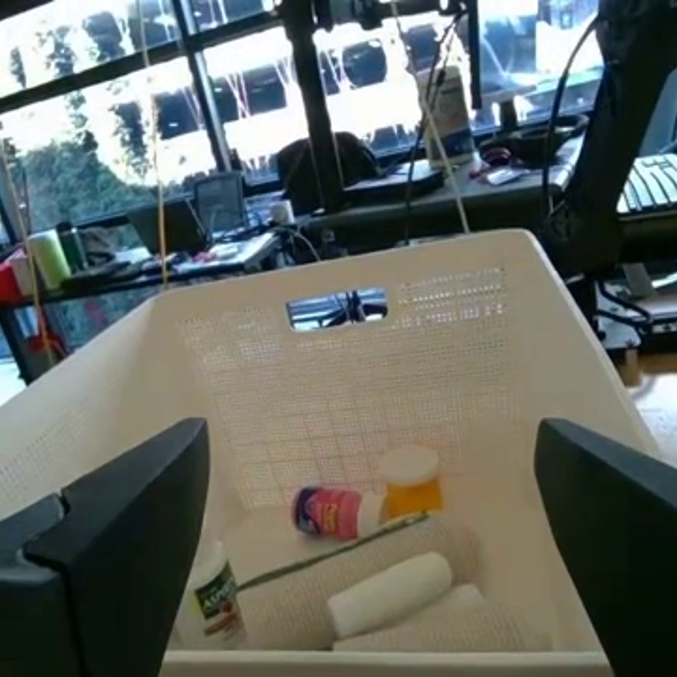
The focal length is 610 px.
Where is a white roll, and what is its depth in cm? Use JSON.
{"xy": [388, 591], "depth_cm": 37.4}
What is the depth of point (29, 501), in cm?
35.3
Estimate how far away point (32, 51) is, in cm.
336.3
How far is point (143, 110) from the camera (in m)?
3.37
